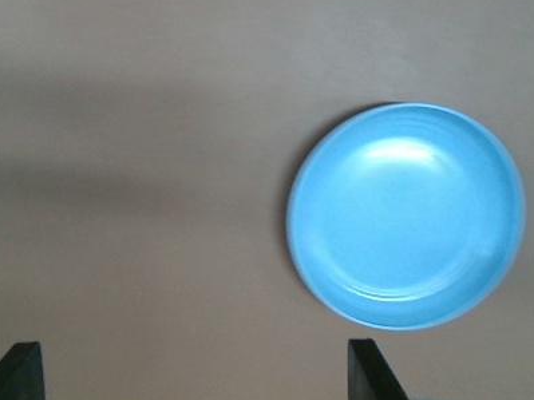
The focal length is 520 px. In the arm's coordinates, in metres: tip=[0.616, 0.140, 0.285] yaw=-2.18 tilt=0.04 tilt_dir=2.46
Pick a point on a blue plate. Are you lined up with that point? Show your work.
Blue plate: at (407, 204)
Where the gripper would land: (215, 176)
Gap right in the picture ~ 0.168 m
Gap up in the picture ~ -0.027 m
Picture right, in the arm's axes = (cos(yaw), sin(yaw)) = (cos(-2.18), sin(-2.18)) = (-0.572, -0.820)
Picture up, in the arm's axes = (-sin(yaw), cos(yaw)) = (0.820, -0.572)
Move = gap right * picture right + gap up * picture up = 0.168 * (-0.572, -0.820) + (-0.027) * (0.820, -0.572) = (-0.118, -0.122) m
New position = tip + move = (0.616, 0.140) + (-0.118, -0.122) = (0.498, 0.018) m
Distance to move = sqrt((-0.118)**2 + (-0.122)**2) = 0.170 m
Lined up (within 0.02 m)? 0.170 >= 0.02, so no
